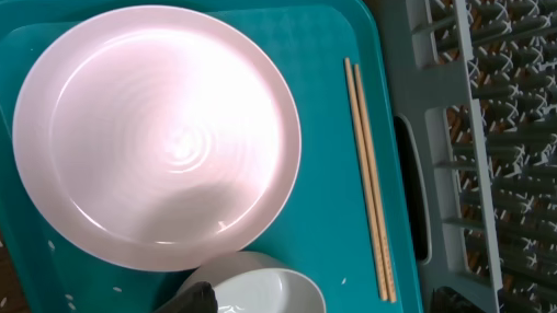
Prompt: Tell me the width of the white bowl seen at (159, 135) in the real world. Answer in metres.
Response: 0.187 m

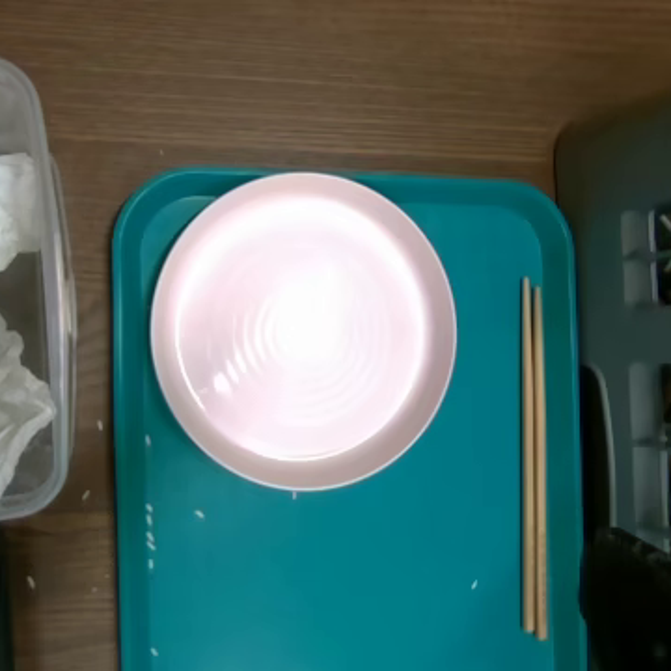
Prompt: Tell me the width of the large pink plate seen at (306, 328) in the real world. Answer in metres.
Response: 0.187 m

